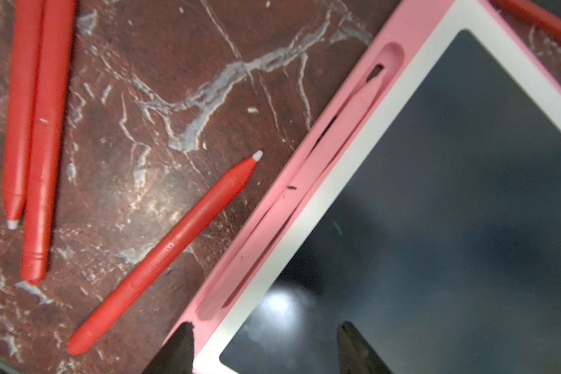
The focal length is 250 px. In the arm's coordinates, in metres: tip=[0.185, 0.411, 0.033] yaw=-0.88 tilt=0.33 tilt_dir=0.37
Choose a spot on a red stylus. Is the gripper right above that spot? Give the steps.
Red stylus: pixel (230, 185)
Where the gripper would land: (262, 307)
Gap right in the image ~ -0.013 m
Gap up in the image ~ 0.051 m
Image right, in the arm's axes = (cos(yaw), sin(yaw)) = (cos(-0.88), sin(-0.88)) = (0.637, -0.771)
Image up, in the arm's axes = (-sin(yaw), cos(yaw)) = (0.771, 0.637)
Move = gap right * image right + gap up * image up = -0.013 * (0.637, -0.771) + 0.051 * (0.771, 0.637) = (0.031, 0.043) m
Goal = tip + move = (0.185, 0.411) + (0.031, 0.043) = (0.216, 0.454) m
Length of the move = sqrt(0.031**2 + 0.043**2) = 0.053 m
Lined up (within 0.02 m)? 0.053 >= 0.02, so no
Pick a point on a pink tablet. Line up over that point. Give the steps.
Pink tablet: pixel (437, 222)
Where the gripper would land: (262, 307)
Gap right in the image ~ 0.078 m
Gap up in the image ~ 0.035 m
Image right, in the arm's axes = (cos(yaw), sin(yaw)) = (cos(-0.88), sin(-0.88)) = (0.637, -0.771)
Image up, in the arm's axes = (-sin(yaw), cos(yaw)) = (0.771, 0.637)
Move = gap right * image right + gap up * image up = 0.078 * (0.637, -0.771) + 0.035 * (0.771, 0.637) = (0.077, -0.038) m
Goal = tip + move = (0.185, 0.411) + (0.077, -0.038) = (0.262, 0.373) m
Length of the move = sqrt(0.077**2 + (-0.038)**2) = 0.086 m
Lined up before moving (within 0.02 m)? 0.086 >= 0.02, so no
